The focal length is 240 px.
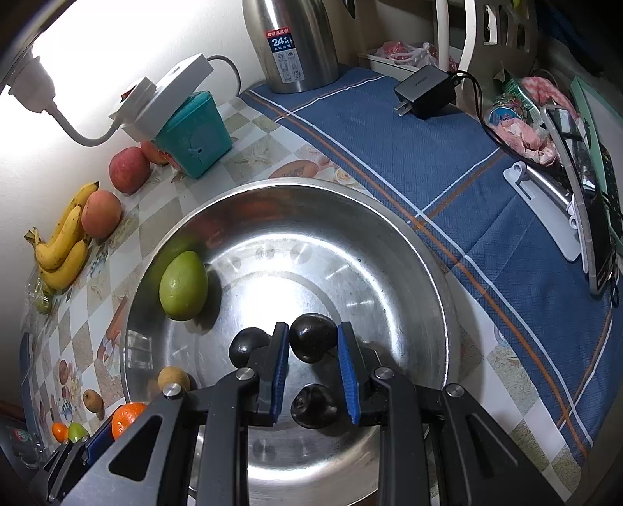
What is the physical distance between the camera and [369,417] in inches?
2.56

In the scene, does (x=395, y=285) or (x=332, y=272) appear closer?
(x=395, y=285)

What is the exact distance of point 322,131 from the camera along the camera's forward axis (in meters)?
0.233

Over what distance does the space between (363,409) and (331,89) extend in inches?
14.96

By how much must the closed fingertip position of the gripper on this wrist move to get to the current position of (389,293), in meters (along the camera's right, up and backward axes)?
(0.048, 0.021, -0.011)

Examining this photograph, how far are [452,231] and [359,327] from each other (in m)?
0.099

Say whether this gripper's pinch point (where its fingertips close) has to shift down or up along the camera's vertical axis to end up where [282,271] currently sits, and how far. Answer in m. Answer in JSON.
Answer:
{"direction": "up", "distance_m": 0.034}

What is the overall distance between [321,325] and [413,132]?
0.722ft

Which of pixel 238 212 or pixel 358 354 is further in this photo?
pixel 238 212

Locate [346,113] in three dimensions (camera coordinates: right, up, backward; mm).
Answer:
(44, 185, -241)

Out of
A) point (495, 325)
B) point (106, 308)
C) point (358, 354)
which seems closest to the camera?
point (358, 354)

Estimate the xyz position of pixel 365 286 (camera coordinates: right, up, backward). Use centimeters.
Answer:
(3.6, -1.2, -15.0)

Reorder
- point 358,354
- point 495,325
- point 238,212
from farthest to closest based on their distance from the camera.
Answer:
point 238,212, point 495,325, point 358,354

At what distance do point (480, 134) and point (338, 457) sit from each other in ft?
1.096

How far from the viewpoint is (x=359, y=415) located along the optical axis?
6.5 cm

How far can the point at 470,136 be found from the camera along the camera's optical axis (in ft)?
0.631

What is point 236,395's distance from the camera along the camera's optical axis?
6.6cm

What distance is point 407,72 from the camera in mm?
277

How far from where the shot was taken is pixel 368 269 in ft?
0.499

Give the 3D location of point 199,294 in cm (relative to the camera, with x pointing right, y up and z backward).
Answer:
(-7.8, -1.9, -15.5)

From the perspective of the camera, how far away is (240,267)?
0.592 ft

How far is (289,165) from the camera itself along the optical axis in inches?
8.53

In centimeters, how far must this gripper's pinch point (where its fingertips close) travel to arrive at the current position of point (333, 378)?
3.4

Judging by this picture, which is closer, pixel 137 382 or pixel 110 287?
pixel 137 382

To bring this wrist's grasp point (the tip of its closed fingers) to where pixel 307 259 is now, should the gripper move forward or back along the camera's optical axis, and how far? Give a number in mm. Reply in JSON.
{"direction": "forward", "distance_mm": 40}

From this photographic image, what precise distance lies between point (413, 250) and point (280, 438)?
0.140 metres

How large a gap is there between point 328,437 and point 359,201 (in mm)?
147
